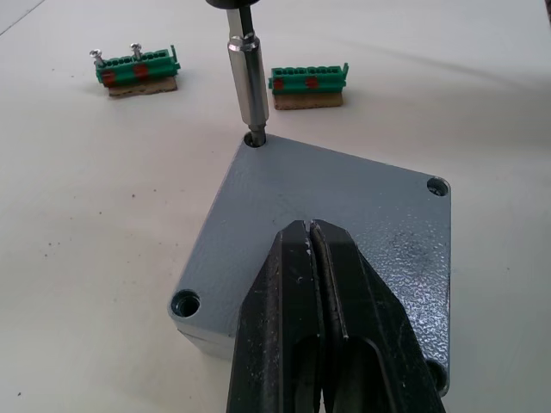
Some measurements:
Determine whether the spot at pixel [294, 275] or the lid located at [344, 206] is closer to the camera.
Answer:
Closer: the spot at pixel [294, 275]
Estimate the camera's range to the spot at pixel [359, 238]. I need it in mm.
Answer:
The spot at pixel [359, 238] sits about 106 mm away.
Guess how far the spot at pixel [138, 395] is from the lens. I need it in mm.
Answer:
128 mm.
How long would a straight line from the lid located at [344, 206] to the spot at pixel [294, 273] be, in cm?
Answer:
Around 4.8 cm.
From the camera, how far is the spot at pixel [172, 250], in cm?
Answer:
Its depth is about 15.9 cm.
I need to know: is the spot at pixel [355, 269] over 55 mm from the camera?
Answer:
yes
